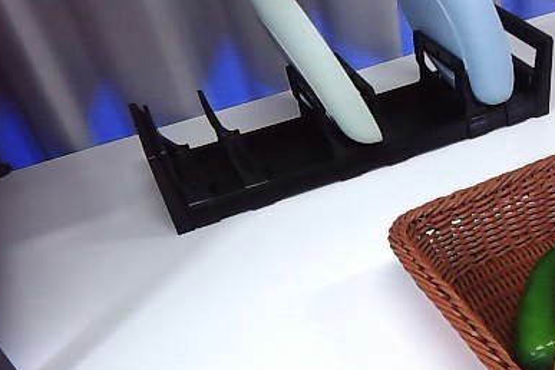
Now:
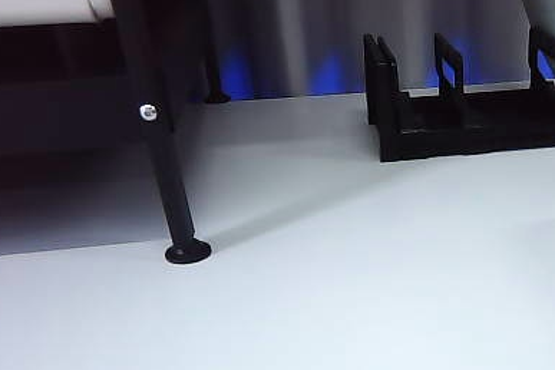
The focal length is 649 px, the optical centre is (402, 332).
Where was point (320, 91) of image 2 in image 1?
[104, 137]
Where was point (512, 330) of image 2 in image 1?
out of view
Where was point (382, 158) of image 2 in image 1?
[178, 230]
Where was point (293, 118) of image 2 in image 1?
[82, 185]
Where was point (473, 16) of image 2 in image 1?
[233, 38]
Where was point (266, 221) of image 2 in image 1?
[85, 338]
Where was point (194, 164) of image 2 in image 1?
out of view
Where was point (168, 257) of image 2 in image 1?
out of view
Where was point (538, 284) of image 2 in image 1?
[328, 360]
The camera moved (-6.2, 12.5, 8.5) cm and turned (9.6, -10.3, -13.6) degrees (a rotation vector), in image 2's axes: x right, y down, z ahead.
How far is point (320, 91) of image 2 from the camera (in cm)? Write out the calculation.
Match in image 1: (104, 137)
Lens distortion: small
Without the rotation = (104, 137) rotated by (-9.6, 10.3, 13.6) degrees = (280, 213)
Disparity in y = 213 - 91 = 122 px
Pixels from centre = 213 - 332 = -119 px
Depth = (focal length * move down - pixels from centre * move ahead) / disparity = (649 * 12.5 - (-119) * 8.5) / 122 = (8112.5 - (-1011.5)) / 122 = 9124 / 122 = 74.8 cm
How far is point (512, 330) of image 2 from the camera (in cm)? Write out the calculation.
Match in image 1: out of view, so can't triangulate
Depth by eye ~ 34.6 cm
